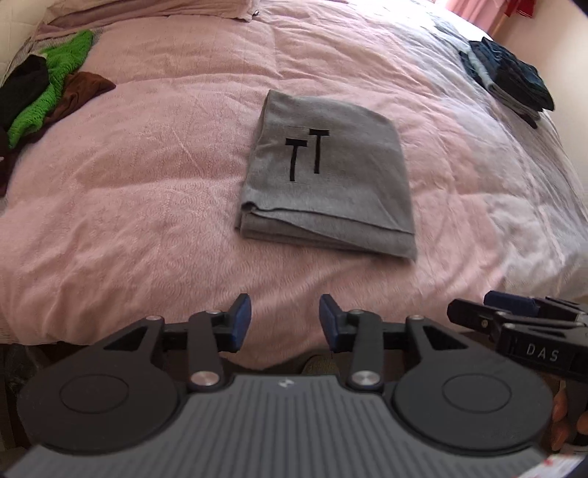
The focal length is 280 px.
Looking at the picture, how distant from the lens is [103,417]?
4.0cm

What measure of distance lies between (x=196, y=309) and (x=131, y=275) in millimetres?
84

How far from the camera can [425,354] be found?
0.217 ft

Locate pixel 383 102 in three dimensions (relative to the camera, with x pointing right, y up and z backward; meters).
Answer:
(0.196, 0.262, -0.474)

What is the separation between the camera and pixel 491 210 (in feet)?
1.340

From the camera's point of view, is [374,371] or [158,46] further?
[158,46]

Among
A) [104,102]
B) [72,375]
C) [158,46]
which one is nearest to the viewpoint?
[72,375]

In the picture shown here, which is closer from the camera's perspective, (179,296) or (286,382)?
(286,382)

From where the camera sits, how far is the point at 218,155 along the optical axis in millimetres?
358

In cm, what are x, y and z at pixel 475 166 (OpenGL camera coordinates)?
(38.0, 13.7, -43.7)

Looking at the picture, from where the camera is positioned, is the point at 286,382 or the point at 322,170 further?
the point at 322,170

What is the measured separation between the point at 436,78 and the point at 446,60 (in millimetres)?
188

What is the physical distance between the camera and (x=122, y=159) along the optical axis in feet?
1.100

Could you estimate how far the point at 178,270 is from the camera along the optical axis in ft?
0.916

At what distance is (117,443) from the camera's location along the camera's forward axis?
3.5 centimetres

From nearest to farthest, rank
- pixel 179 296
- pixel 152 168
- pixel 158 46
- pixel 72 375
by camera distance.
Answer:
pixel 72 375 → pixel 179 296 → pixel 152 168 → pixel 158 46

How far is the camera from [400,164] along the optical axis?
36.2 cm

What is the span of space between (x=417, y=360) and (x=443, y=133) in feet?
1.790

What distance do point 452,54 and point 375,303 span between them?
37.32 inches

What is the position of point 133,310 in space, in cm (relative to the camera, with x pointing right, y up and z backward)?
(-16.7, -8.2, -26.4)

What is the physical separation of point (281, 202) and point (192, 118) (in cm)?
20.3

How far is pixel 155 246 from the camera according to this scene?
286 mm

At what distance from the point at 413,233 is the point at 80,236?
1.438ft
